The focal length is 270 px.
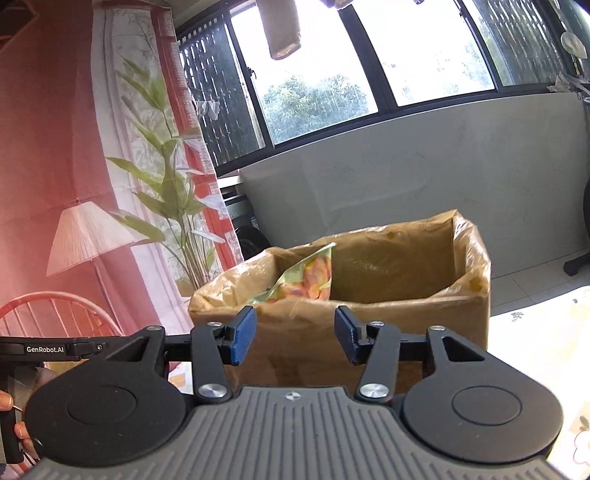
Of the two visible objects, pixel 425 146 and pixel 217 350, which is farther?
pixel 425 146

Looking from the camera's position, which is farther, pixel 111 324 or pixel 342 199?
pixel 342 199

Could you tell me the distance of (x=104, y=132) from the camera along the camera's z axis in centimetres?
51.3

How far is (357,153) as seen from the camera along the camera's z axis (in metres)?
1.330

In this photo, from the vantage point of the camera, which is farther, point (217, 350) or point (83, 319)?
point (83, 319)

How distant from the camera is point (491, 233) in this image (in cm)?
122.1

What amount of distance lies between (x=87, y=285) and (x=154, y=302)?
0.601 ft

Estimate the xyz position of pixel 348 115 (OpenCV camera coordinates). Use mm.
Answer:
(310, -734, 1416)

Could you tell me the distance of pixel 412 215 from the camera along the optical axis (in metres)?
1.340

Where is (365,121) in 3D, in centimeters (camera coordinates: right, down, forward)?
(39.7, -67.6, 136.5)

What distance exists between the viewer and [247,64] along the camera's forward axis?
1462 millimetres

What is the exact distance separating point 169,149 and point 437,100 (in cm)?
135.8

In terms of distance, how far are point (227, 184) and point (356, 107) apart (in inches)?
32.99

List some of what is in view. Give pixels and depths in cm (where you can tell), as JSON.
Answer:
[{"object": "red chair", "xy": [55, 314]}, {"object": "floor lamp", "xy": [89, 240], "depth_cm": 46.5}, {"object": "box", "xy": [295, 345], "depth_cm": 21.1}]

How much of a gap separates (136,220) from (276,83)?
130.2 cm

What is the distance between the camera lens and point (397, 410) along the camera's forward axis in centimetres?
5.1

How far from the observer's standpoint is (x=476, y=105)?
1.046m

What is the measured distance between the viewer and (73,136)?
43.5 cm
